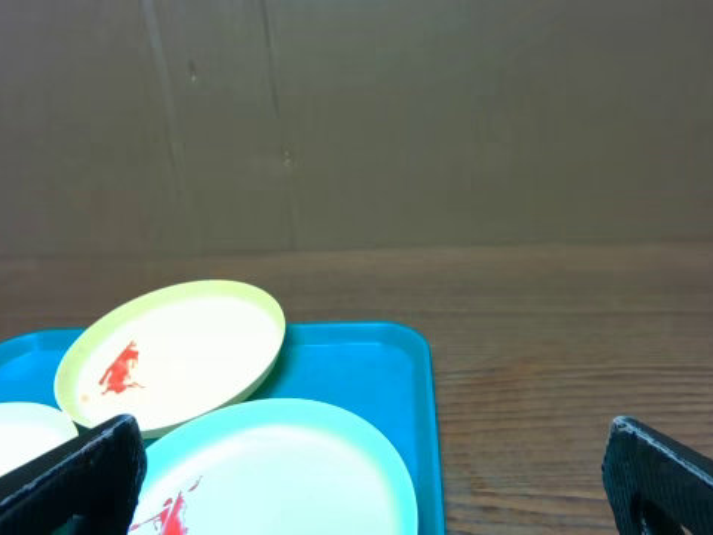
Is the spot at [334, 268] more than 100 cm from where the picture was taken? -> no
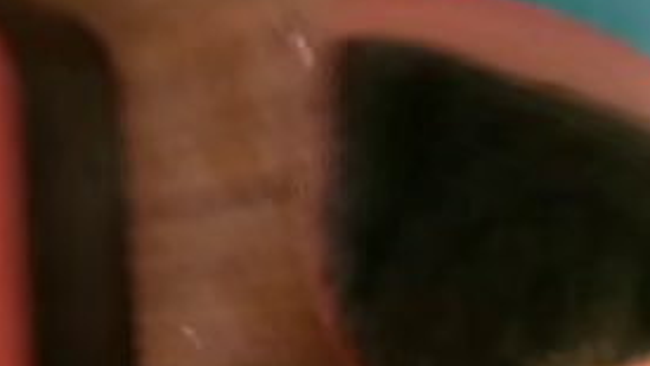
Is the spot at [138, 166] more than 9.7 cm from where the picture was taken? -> yes
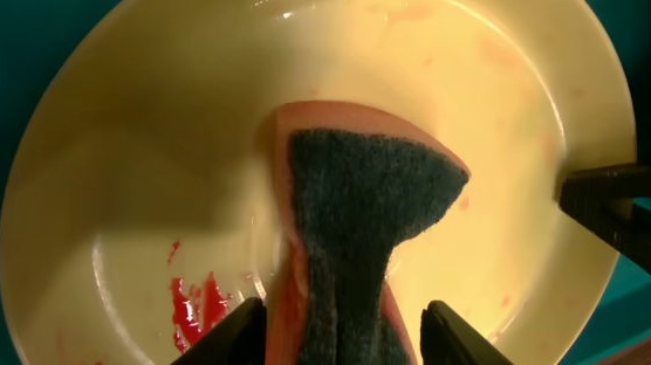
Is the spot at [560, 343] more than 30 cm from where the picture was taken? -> no
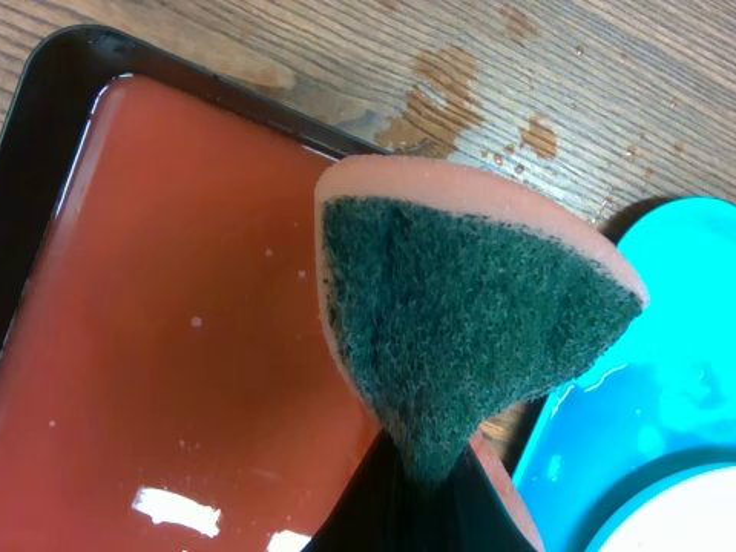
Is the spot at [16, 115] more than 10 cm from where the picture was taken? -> yes
